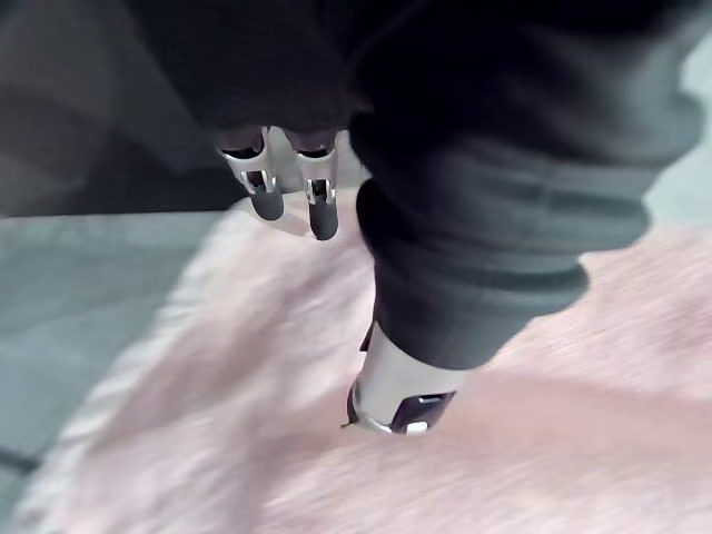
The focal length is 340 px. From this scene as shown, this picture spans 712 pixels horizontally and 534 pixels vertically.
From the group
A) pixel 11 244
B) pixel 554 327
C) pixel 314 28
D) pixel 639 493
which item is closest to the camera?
pixel 314 28

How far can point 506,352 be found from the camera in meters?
0.201

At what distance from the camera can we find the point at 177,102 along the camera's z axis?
179mm

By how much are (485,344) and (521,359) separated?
147 mm

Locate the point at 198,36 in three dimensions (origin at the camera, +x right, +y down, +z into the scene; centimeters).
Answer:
(-3.3, -4.9, 6.7)

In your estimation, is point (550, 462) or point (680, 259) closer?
point (550, 462)

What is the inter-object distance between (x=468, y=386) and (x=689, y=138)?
16.1 cm

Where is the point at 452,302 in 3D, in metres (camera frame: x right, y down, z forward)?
(0.016, 0.004, 0.061)

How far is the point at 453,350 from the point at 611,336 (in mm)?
180

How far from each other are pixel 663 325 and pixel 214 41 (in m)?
0.255

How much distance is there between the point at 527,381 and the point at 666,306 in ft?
0.330

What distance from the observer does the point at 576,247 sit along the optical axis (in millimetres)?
56

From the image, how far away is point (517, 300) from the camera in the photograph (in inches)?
2.41

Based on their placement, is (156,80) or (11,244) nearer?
(156,80)

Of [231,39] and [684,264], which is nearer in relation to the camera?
[231,39]

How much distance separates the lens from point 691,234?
0.227 m

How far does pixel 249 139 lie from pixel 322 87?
0.061 m

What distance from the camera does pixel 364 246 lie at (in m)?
0.227

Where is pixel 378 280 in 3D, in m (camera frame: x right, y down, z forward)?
(0.003, 0.000, 0.070)

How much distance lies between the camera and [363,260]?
0.226 metres

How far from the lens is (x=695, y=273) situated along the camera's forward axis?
212 mm

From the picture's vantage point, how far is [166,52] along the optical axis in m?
0.071

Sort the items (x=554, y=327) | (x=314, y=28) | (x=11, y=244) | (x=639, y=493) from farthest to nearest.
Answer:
(x=11, y=244)
(x=554, y=327)
(x=639, y=493)
(x=314, y=28)
